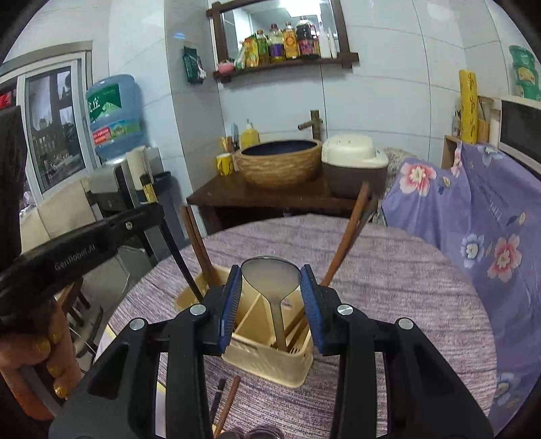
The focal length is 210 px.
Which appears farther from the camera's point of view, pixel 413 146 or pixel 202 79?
pixel 413 146

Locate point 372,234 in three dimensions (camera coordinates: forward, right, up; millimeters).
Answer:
(479, 254, -42)

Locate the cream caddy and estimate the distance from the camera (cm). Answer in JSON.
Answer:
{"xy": [267, 361], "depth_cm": 17.0}

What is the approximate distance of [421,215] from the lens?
55.7 centimetres

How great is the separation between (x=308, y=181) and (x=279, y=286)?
0.746 meters

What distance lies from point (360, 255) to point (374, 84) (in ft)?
2.940

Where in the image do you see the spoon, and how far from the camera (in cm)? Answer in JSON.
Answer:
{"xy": [271, 275], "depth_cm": 12.3}

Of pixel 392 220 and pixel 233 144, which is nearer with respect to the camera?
pixel 392 220

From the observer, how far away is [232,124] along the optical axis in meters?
1.110

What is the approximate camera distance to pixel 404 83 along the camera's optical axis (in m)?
0.725

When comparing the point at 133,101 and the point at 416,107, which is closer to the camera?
the point at 133,101

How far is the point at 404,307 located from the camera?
11.39 inches

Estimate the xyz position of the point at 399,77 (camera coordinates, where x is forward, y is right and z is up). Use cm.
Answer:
(71.9, 64.7, 71.3)

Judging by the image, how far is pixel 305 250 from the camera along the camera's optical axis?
0.475 meters

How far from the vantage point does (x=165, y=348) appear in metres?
0.063

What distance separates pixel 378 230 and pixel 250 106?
0.943 metres

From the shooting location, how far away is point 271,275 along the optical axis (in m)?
0.123

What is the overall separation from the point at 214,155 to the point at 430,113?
3.985 feet

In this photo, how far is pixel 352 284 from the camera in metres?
0.365
